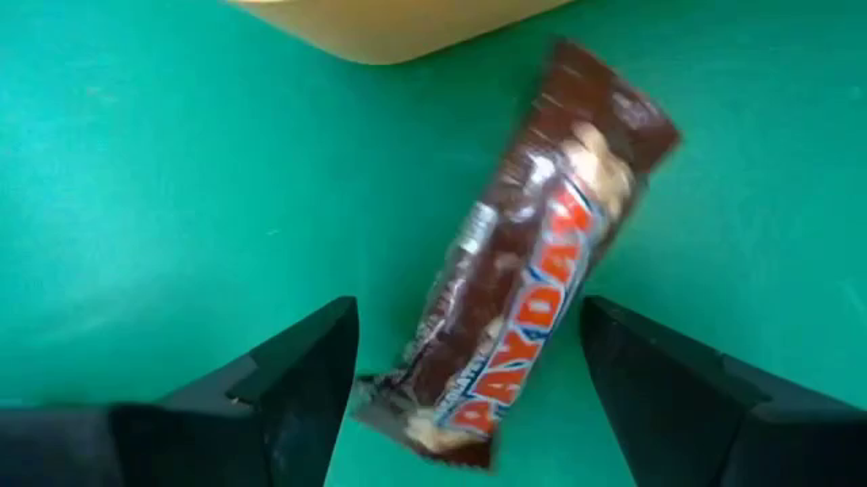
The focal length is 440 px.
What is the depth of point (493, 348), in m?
0.09
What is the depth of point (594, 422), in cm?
11.4
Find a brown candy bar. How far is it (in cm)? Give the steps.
Pixel: (598, 135)
Edges: (420, 452), (623, 81)
Apparent size = √((623 − 420)² + (452 − 81)²) = 423 px
Real size ≈ 9.0 cm
Depth = focal length × real size / apparent size = 440 × 9.0 / 423 = 9.4 cm
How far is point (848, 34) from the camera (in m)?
0.10
